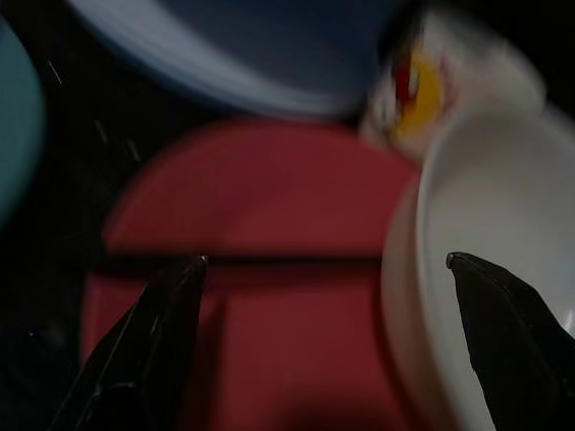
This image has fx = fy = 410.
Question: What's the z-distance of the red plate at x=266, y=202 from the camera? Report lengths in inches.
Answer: 7.4in

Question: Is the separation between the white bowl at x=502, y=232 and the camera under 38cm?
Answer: yes

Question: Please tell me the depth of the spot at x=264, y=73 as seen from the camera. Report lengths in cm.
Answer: 24.3cm

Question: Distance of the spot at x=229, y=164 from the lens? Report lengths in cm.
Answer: 18.8cm

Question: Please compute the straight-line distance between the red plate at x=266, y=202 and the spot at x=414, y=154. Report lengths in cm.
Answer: 9.9cm

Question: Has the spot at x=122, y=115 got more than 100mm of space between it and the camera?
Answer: yes

